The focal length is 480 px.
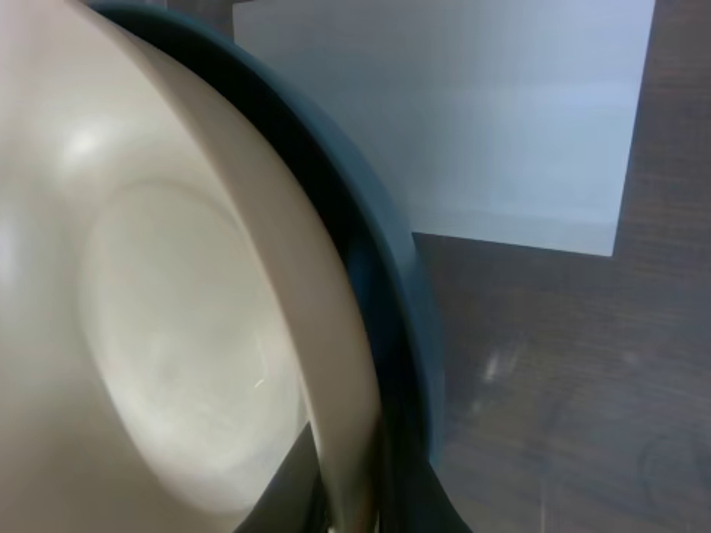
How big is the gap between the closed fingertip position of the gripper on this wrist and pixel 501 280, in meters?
0.07

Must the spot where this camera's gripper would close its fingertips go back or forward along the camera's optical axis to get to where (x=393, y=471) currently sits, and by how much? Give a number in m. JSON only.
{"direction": "back", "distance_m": 0.024}

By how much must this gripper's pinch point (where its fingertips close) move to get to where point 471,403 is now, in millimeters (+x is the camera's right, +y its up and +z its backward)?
(41, -11, -64)

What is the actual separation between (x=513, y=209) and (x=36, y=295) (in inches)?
6.86

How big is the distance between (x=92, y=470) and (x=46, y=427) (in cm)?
2.4

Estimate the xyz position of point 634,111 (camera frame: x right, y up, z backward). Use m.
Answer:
(0.068, 0.038, -0.118)

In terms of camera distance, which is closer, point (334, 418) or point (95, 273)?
point (334, 418)

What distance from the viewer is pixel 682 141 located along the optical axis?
0.377 ft

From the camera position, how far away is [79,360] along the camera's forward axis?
0.18m

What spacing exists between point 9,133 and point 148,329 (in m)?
0.08

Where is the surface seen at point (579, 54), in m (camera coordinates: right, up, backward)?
(0.056, 0.053, -0.120)

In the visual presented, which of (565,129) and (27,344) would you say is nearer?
(565,129)

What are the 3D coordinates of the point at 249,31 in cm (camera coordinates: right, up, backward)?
(-3.7, 8.1, -16.4)

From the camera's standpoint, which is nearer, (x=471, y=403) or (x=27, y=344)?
(x=471, y=403)

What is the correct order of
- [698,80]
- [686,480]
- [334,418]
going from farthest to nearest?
[686,480]
[698,80]
[334,418]

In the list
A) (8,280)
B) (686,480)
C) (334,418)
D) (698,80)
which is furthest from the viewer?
(8,280)

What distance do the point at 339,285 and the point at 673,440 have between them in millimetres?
108

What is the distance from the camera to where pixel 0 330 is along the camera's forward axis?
0.18 metres

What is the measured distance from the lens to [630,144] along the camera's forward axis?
4.72 inches

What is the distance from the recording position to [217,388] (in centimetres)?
16.2

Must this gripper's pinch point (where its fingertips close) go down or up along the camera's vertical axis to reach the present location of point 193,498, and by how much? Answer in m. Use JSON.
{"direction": "down", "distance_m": 0.050}

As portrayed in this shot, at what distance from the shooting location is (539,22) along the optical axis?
0.12m

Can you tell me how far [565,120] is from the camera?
0.411ft

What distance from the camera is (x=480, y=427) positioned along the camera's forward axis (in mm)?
159

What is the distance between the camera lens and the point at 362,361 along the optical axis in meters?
0.09

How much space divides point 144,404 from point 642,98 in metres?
0.19

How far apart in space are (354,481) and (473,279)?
3.36 inches
